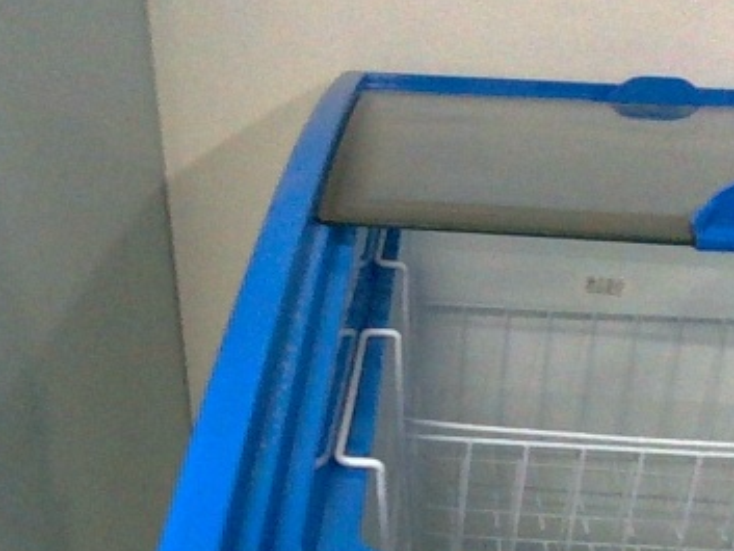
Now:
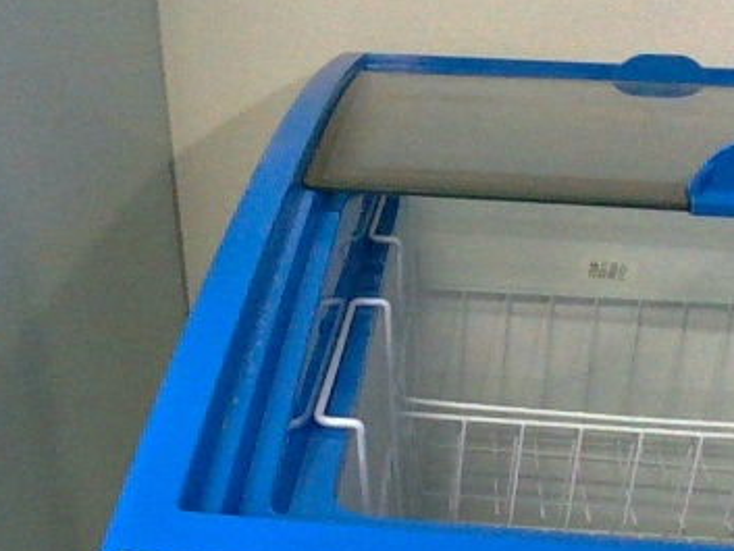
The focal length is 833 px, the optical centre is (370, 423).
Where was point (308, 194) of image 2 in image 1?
[323, 228]
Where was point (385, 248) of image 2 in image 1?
[392, 273]
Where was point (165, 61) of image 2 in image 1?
[165, 77]
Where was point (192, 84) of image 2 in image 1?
[192, 99]
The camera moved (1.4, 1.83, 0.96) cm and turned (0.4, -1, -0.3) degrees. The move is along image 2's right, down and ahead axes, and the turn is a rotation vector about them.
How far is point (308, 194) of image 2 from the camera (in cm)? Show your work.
In image 1: (323, 228)
Lens distortion: small
Corrected for the turn = (323, 228) rotated by (-0.4, 1, 0.3) degrees = (339, 234)
Disparity in y = 234 - 194 = 40 px
Pixels from centre = 234 - 423 = -189 px
Depth = (focal length * move down - pixels from centre * move ahead) / disparity = (833 * 1.83 - (-189) * 0.96) / 40 = (1524.39 - (-181.44)) / 40 = 1705.83 / 40 = 42.6 cm
